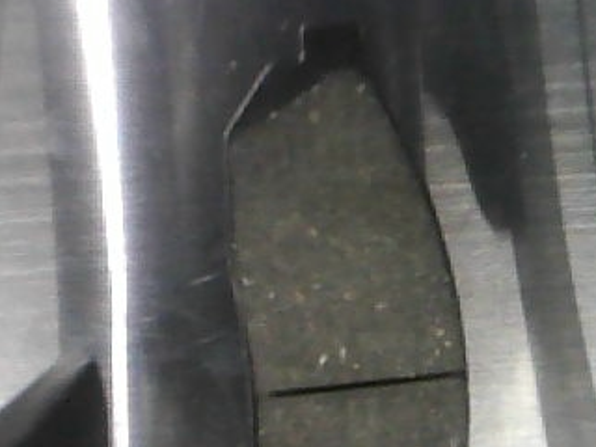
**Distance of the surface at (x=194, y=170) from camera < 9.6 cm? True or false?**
False

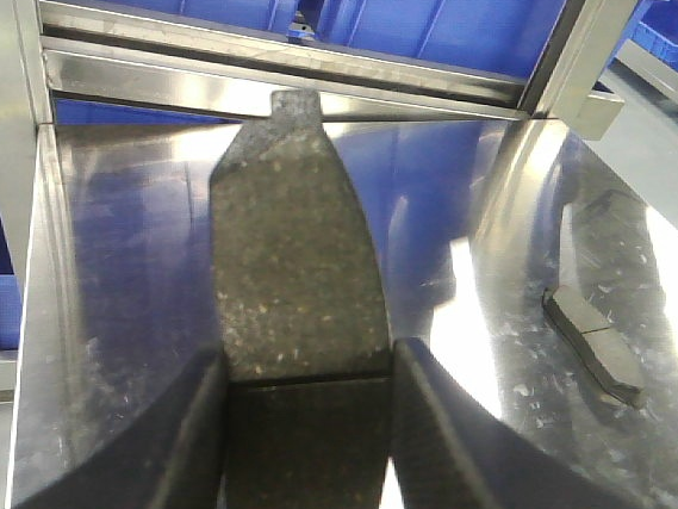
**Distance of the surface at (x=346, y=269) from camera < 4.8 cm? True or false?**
False

